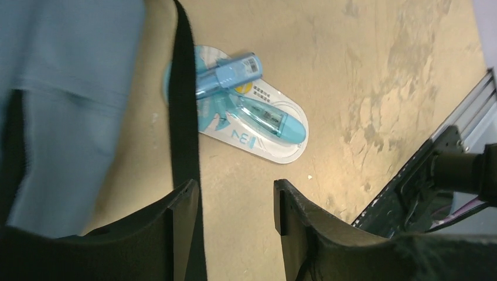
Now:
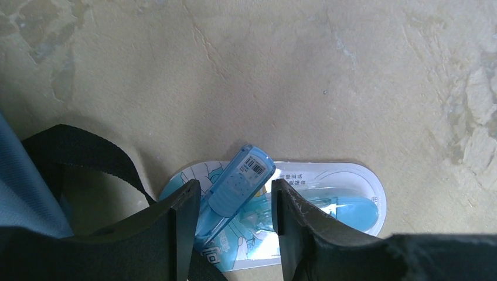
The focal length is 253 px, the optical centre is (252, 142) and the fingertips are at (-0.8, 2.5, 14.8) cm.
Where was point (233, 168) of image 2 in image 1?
[239, 59]
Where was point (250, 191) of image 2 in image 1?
[244, 78]
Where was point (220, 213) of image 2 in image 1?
[219, 80]
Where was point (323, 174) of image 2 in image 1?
[281, 102]
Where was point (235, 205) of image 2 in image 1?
[230, 82]
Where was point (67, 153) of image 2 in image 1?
out of view
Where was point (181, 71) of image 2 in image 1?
out of view
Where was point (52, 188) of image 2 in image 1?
out of view
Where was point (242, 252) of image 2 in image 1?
[214, 124]
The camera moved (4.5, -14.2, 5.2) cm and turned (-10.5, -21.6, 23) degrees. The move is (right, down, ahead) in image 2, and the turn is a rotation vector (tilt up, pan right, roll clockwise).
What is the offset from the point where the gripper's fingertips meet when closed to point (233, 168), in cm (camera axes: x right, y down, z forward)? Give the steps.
In image 1: (239, 59)
Lens distortion: small
With the camera's turn undone = (239, 59) rotated by (10.5, 21.6, -23) degrees = (292, -6)
Disparity in y = -6 − 168 = -174 px
Pixels from centre = -6 − 142 = -148 px
Depth = (focal length × move down − pixels from centre × move ahead) ÷ disparity = (253 × (-14.2) − (-148) × 5.2) ÷ (-174) = (-3592.6 − (-769.6)) ÷ (-174) = -2823 ÷ (-174) = 16.2 cm
Right of the camera = (x − centre x) × depth ÷ focal length = (233 − 252) × 16.2 ÷ 253 = -1.2 cm
Down from the camera = (y − centre y) × depth ÷ focal length = (168 − 142) × 16.2 ÷ 253 = 1.7 cm
From the fingertips = (right, down, depth) − fingertips = (-1.2, 1.7, 16.2) − (-0.8, 2.5, 14.8) = (-0.4, -0.8, 1.4) cm
Between the fingers? no
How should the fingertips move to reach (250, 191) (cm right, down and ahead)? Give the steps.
In image 1: (244, 78)
Lens distortion: small
With the camera's turn undone = (244, 78) rotated by (10.5, 21.6, -23) degrees = (305, 12)
Disparity in y = 12 − 191 = -179 px
Pixels from centre = 12 − 142 = -130 px
Depth = (focal length × move down − pixels from centre × move ahead) ÷ disparity = (253 × (-14.2) − (-130) × 5.2) ÷ (-179) = (-3592.6 − (-676)) ÷ (-179) = -2916.6 ÷ (-179) = 16.3 cm
Right of the camera = (x − centre x) × depth ÷ focal length = (250 − 252) × 16.3 ÷ 253 = -0.1 cm
Down from the camera = (y − centre y) × depth ÷ focal length = (191 − 142) × 16.3 ÷ 253 = 3.2 cm
From the fingertips = (right, down, depth) − fingertips = (-0.1, 3.2, 16.3) − (-0.8, 2.5, 14.8) = (0.7, 0.7, 1.5) cm
Between the fingers? maybe
